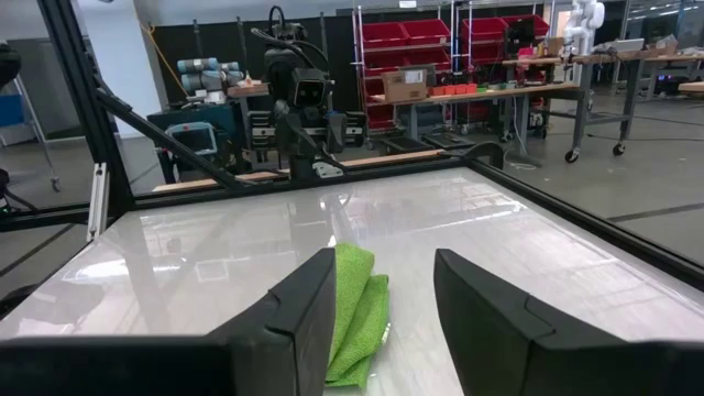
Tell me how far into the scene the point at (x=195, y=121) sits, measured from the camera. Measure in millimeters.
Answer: 2353 mm
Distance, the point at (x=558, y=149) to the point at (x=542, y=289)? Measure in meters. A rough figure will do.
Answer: 3.65 m
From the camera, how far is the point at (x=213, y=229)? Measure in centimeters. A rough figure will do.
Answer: 58 cm
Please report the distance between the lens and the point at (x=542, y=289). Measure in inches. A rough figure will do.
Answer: 15 in
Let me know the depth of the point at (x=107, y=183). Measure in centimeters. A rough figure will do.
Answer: 64 cm
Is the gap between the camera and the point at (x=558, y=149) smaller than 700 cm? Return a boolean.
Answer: true
